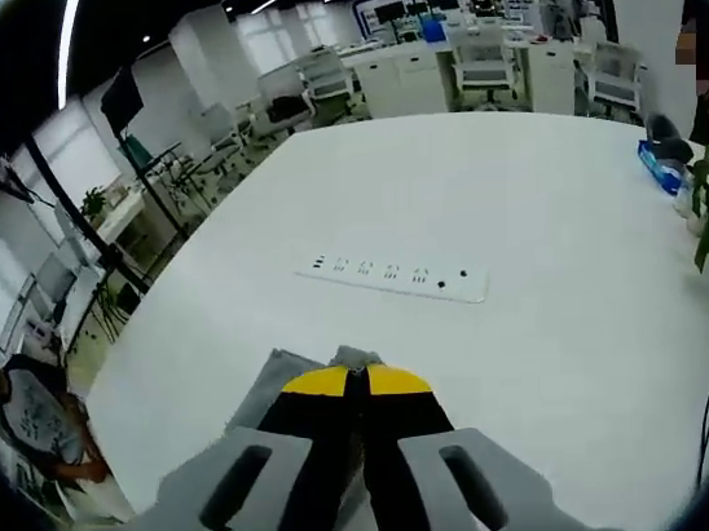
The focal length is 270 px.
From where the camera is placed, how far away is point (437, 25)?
2.057m

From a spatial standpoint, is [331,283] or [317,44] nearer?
[331,283]

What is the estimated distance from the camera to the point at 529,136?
50.2 cm

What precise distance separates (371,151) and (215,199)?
2843 mm

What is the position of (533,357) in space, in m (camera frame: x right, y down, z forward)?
(0.198, 0.105, 0.245)

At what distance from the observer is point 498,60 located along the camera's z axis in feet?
5.112

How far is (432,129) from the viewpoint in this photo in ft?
2.134

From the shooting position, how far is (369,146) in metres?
0.690

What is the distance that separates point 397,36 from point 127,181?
233.79 inches

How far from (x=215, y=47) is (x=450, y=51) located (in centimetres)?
364.5

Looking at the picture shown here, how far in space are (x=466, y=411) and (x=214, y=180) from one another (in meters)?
4.049

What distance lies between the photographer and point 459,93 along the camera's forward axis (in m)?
2.356

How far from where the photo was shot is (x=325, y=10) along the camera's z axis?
4.587 meters

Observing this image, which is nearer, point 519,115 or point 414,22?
point 519,115

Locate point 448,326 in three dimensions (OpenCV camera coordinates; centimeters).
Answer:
(11.2, 7.4, 31.1)

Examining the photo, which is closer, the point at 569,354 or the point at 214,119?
the point at 569,354

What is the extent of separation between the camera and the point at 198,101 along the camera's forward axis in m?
3.730
